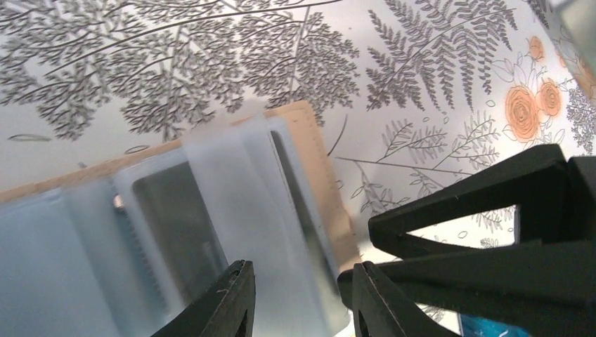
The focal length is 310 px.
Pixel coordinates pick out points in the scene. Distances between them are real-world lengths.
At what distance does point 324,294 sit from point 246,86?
94 mm

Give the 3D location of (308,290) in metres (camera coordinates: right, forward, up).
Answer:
(0.004, 0.122, -0.049)

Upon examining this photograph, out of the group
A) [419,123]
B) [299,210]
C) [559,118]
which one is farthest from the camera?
[559,118]

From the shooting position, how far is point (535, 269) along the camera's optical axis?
7.1 centimetres

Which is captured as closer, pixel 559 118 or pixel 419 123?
pixel 419 123

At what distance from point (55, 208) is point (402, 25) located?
0.180 metres

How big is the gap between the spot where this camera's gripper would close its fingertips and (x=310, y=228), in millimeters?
31

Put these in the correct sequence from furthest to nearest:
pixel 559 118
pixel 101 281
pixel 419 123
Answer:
1. pixel 559 118
2. pixel 419 123
3. pixel 101 281

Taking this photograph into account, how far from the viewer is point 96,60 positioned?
106 mm

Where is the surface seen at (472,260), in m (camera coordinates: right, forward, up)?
(0.049, 0.084, -0.026)

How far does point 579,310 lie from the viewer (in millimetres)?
61

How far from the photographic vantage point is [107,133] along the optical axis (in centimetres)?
10.6

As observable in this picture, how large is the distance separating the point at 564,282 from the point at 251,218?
3.47 inches

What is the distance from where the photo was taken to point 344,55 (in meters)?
0.152

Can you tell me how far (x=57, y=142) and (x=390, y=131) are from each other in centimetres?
14.3

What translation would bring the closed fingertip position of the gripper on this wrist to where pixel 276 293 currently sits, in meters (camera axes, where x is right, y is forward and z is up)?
(-0.011, 0.021, -0.014)

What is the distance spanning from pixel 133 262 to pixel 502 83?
0.239m

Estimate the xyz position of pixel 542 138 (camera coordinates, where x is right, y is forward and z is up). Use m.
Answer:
(0.181, 0.224, 0.022)

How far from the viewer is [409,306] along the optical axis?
0.208 feet

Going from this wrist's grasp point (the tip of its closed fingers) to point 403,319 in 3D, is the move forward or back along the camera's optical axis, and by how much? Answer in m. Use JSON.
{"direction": "back", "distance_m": 0.037}

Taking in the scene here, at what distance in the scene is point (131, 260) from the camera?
0.319ft

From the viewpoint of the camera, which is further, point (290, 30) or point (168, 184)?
point (290, 30)

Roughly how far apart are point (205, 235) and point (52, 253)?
44mm

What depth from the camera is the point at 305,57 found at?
0.468 ft

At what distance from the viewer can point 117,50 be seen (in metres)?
0.109

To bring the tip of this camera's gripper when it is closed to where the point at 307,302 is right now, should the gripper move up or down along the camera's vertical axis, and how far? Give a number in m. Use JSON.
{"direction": "down", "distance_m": 0.020}

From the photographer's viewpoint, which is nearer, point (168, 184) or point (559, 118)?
point (168, 184)
